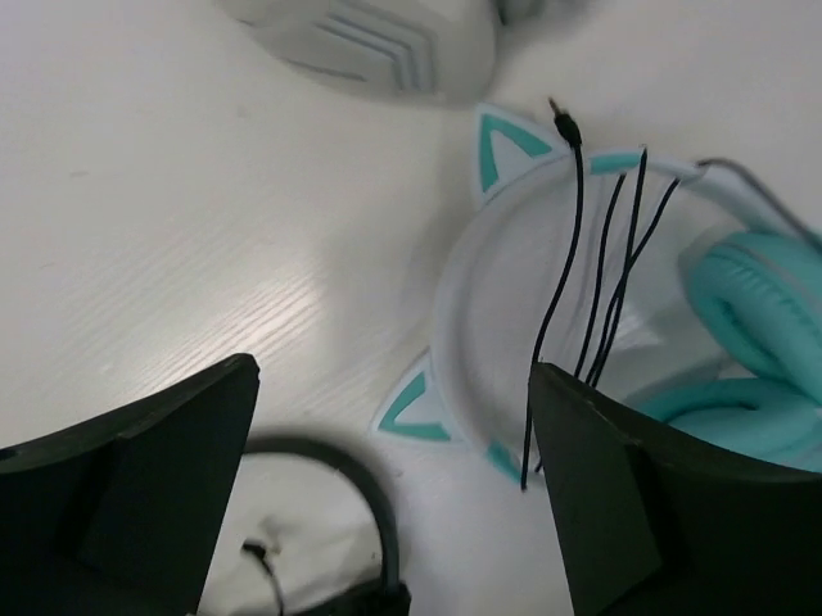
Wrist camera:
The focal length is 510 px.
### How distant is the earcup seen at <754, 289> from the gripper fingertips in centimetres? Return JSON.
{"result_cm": 17.1}

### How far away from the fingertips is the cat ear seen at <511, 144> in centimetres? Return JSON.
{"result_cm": 14.5}

